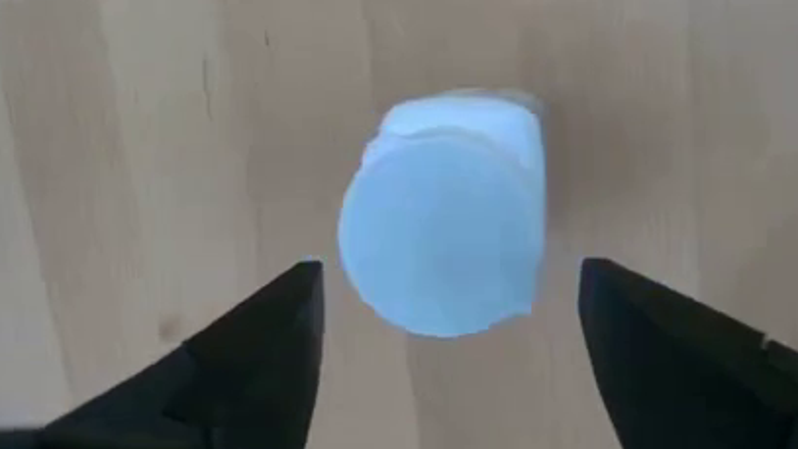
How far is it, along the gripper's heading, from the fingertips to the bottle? The bottle is 11 mm ahead.
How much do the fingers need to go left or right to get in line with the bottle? 3 mm to the left.
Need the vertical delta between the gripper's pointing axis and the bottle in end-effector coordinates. Approximately 10 mm up.
